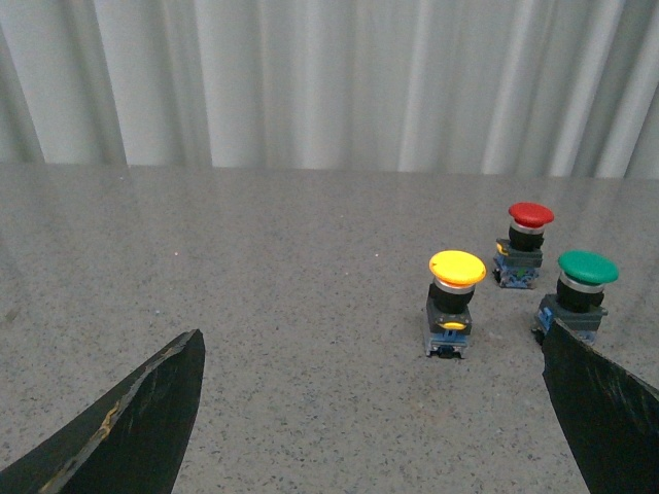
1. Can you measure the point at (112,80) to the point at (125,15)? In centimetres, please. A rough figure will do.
Estimated: 10 cm.
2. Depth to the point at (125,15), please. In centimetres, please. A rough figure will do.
Around 60 cm.
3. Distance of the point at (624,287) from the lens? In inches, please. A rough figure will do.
15 in or so.
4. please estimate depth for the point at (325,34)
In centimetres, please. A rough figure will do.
It's 60 cm away.
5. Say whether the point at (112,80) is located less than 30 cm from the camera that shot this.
No.
